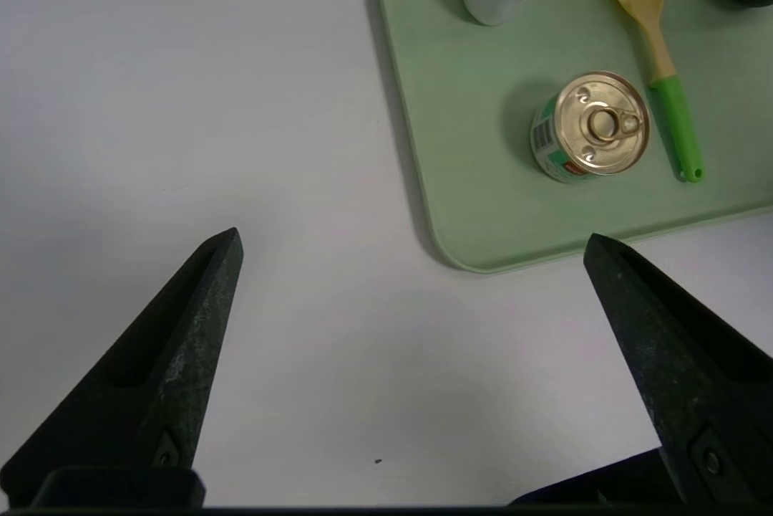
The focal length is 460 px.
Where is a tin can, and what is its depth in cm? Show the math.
Location: (592, 126)
Opposite edges: (546, 173), (636, 91)
Size in the image = √((636 − 546)² + (173 − 91)²) = 122 px
Actual size ≈ 7.3 cm
Depth = focal length × actual size ÷ size in the image = 460 × 7.3 ÷ 122 = 27.5 cm
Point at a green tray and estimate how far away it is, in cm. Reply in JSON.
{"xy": [512, 219], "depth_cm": 30.4}
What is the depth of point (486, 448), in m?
0.290
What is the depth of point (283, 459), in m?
0.268
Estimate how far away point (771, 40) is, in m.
0.356
